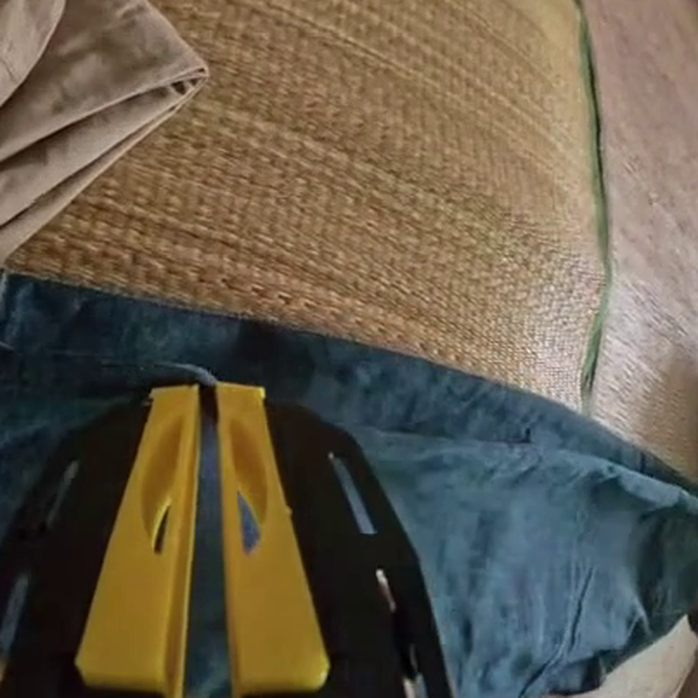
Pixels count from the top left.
Say the depth of the spot at pixel [350, 231]. Measure in inches. -> Approx. 15.4 inches.
Work out whether the spot at pixel [562, 324] or the spot at pixel [503, 517] is the more distant one. -> The spot at pixel [562, 324].
Does the spot at pixel [109, 281] fall at a range of less than 5 inches from the camera? (Y/N) -> N.
How far away from the viewer does the spot at pixel [631, 257] sit? Measure in inches. -> Approx. 27.5 inches.
